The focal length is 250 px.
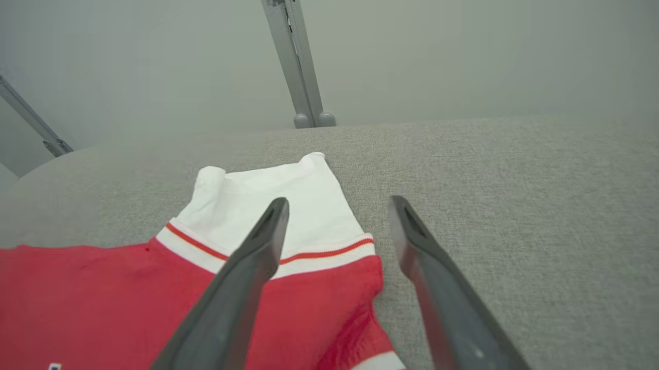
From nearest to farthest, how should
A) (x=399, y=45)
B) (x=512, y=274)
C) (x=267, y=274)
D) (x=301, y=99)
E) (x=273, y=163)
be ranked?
1. (x=267, y=274)
2. (x=512, y=274)
3. (x=273, y=163)
4. (x=399, y=45)
5. (x=301, y=99)

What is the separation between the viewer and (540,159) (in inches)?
7.90

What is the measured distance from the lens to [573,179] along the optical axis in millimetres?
178

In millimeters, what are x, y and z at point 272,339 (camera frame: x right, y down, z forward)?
(-28, 76, 123)

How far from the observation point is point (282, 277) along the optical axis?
15.0cm

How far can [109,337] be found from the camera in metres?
0.144

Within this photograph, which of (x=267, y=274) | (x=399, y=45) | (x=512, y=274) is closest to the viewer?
(x=267, y=274)

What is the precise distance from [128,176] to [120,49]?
519mm

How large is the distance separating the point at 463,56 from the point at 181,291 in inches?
21.86

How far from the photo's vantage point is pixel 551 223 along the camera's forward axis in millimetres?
155

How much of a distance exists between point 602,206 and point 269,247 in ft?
0.693

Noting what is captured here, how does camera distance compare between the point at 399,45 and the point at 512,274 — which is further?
the point at 399,45

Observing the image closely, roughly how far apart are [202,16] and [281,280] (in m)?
0.595

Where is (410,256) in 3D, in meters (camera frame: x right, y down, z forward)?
(0.027, 0.024, 0.082)

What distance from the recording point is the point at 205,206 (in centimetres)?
19.6

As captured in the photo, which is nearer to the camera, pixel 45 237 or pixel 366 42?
pixel 45 237

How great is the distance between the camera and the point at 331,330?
11.8 cm

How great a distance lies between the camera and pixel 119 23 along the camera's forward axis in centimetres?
55.7

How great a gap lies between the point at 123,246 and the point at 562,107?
2.354 ft

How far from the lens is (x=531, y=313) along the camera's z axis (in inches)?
4.81

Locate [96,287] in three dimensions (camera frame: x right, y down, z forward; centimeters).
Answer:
(-16.7, 7.4, 17.5)

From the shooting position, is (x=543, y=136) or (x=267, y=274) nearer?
(x=267, y=274)

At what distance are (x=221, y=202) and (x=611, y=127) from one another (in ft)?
1.168
